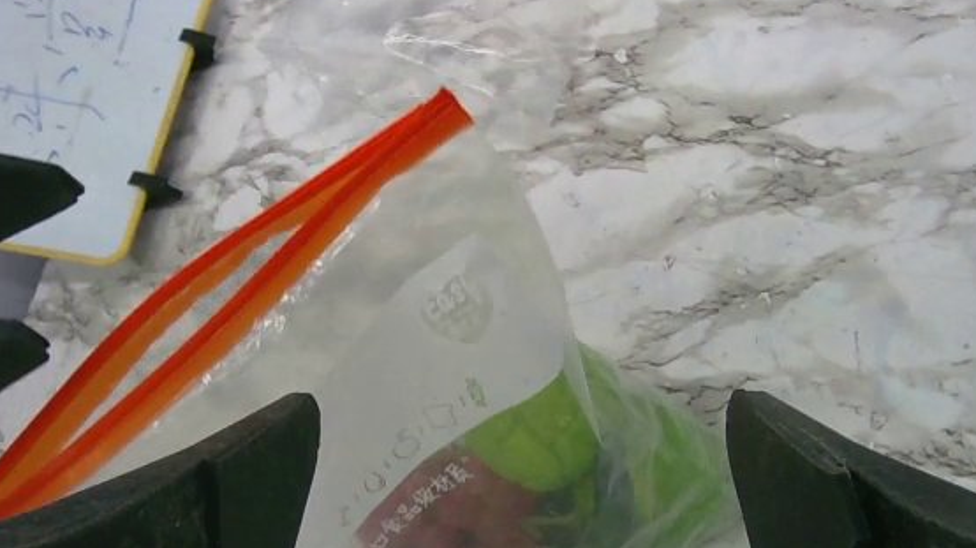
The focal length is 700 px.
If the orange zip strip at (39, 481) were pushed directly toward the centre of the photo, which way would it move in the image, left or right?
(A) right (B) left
A
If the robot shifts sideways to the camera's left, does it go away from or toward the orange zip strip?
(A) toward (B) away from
A
